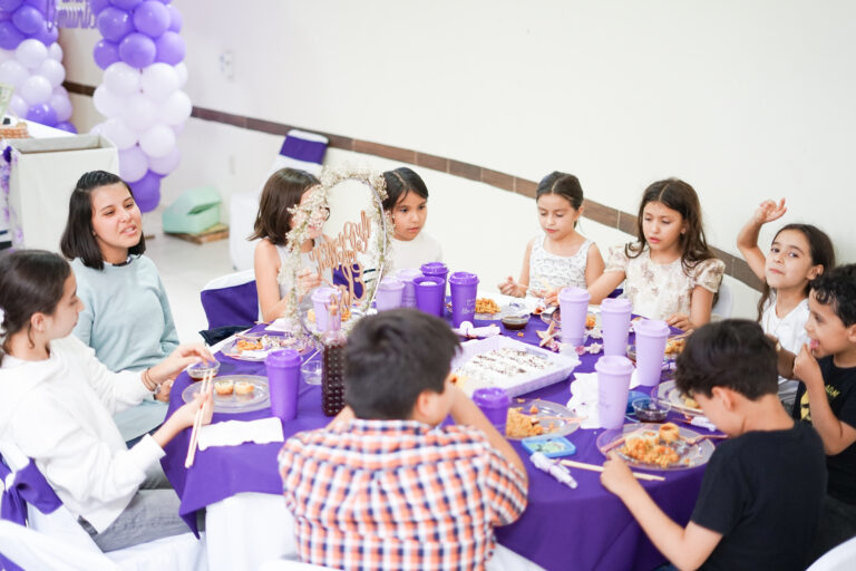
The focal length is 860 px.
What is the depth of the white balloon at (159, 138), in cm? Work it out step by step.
Opposite edges: (139, 140), (176, 140)
True size ≈ 26.4 cm
Size in the image = 176 - 139 = 37 px
Depth = focal length · true size / size in the image = 860 · 26.4 / 37 = 613.6 cm
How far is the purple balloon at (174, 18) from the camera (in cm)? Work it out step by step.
Opposite edges: (174, 5), (175, 32)
True size ≈ 19.2 cm
Size in the image = √((175 - 174)² + (32 - 5)²) = 27 px
Depth = focal length · true size / size in the image = 860 · 19.2 / 27 = 611.6 cm
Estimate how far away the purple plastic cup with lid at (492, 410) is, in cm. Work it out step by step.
Opposite edges: (473, 393), (505, 433)
True size ≈ 12.4 cm
Size in the image = √((505 - 473)² + (433 - 393)²) = 51 px
Depth = focal length · true size / size in the image = 860 · 12.4 / 51 = 209.1 cm
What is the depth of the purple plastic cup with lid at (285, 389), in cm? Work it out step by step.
Opposite edges: (282, 348), (282, 422)
True size ≈ 18.2 cm
Size in the image = 422 - 348 = 74 px
Depth = focal length · true size / size in the image = 860 · 18.2 / 74 = 211.5 cm
